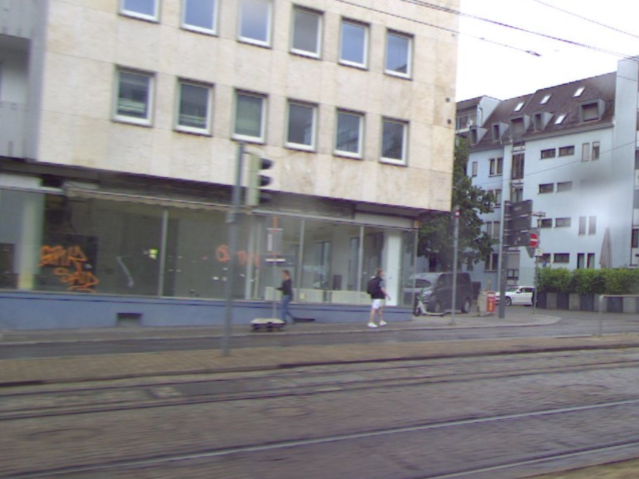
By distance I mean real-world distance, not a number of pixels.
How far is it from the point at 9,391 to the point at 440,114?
700 inches

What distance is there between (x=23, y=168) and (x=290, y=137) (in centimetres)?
705

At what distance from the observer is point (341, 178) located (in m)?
22.8

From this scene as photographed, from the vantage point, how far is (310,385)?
8.69 meters

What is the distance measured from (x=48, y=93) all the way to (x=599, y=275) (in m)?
27.1

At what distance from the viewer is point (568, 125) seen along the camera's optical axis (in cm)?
5250

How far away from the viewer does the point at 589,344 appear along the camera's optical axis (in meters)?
12.7

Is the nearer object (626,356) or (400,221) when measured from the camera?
(626,356)

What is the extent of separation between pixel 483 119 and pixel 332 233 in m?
38.8

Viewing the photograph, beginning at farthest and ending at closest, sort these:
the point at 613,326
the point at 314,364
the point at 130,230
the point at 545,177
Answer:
the point at 545,177, the point at 130,230, the point at 613,326, the point at 314,364

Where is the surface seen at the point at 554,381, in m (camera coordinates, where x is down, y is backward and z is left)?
(1.72, -8.59, -2.93)

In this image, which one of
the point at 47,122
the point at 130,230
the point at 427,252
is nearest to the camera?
the point at 47,122

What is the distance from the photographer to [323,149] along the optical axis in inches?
888

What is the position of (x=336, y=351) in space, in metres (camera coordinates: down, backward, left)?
(1.72, -11.56, -0.30)

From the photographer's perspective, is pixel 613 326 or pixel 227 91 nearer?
pixel 613 326

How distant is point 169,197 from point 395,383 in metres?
14.2

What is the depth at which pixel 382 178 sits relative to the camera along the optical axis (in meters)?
23.2

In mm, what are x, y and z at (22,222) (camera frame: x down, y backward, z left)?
(-389, -20666, 7560)

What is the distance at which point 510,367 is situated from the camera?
999 cm

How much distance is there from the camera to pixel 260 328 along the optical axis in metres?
19.7

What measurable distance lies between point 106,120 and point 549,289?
27997 millimetres

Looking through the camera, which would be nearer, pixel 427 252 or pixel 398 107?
pixel 398 107

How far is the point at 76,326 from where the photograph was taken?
19.9 m
